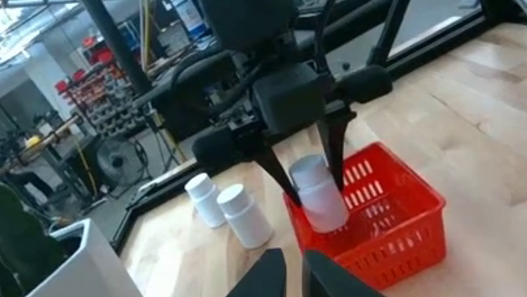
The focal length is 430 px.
If the camera image were accidentally flipped horizontally twice, which side of the gripper would the bottle at x=322, y=200 be on, left or right?
=> right
If the photo were rotated a quarter turn counterclockwise, would the red basket at x=386, y=246 end up nearer the bottom or top?
=> top
If the photo were mistakenly rotated 180 degrees and then flipped left-to-right, which side of centre would the red basket at x=386, y=246 be on, left or right?
=> right
